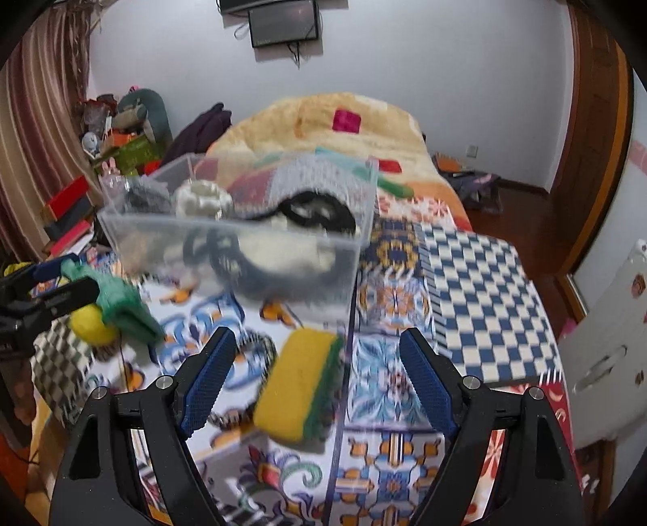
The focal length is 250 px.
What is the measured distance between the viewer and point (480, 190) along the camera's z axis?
1.15 metres

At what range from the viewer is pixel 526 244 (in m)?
1.06

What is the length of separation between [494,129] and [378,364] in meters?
1.91

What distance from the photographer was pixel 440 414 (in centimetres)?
6.3

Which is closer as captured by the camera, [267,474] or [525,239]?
[267,474]

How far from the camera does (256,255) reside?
158mm

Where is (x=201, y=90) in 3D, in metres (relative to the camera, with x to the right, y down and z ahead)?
(-0.769, -1.199, 1.242)

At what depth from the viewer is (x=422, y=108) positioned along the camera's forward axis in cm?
124.3

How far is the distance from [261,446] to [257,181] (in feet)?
0.94

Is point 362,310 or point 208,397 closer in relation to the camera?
point 208,397

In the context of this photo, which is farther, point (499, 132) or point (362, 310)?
point (499, 132)

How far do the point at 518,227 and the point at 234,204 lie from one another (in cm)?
161.9

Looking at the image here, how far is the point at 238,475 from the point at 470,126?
6.272 feet

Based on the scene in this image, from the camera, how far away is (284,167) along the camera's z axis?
0.962ft

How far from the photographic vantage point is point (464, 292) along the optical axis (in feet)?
0.65

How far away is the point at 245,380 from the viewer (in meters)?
0.14

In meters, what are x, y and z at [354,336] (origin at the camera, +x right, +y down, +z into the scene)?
(0.027, 0.047, 0.168)

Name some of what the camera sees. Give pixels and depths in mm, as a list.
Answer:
- yellow-and-green sponge (301,384): 109 mm
